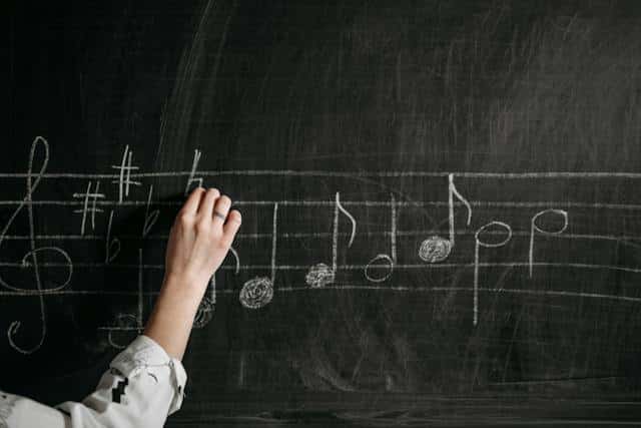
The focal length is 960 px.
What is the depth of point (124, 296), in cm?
129.0
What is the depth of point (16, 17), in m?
1.260
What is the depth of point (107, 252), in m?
1.283
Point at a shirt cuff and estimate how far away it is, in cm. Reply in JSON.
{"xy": [152, 359], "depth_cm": 116.7}
